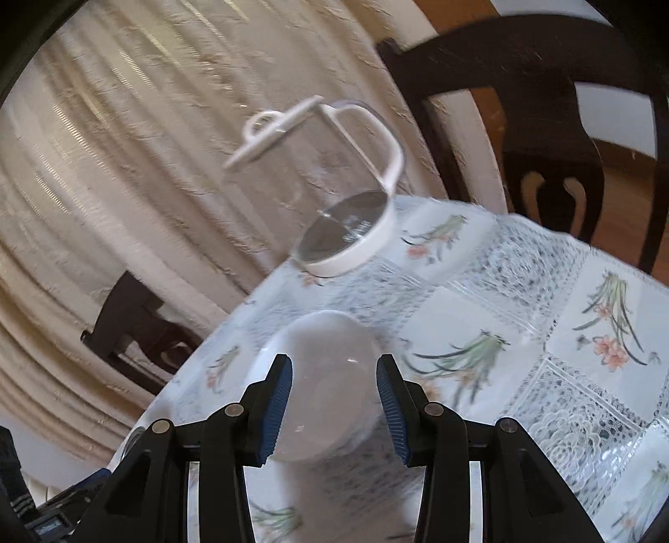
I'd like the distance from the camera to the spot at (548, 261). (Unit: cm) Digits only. 14.4
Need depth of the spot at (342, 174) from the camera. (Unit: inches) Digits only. 22.1
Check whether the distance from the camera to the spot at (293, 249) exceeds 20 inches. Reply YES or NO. NO
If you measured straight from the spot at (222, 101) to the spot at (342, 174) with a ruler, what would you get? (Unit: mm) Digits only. 341
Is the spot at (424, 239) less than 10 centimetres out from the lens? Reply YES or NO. NO
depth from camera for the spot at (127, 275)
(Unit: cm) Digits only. 49.3
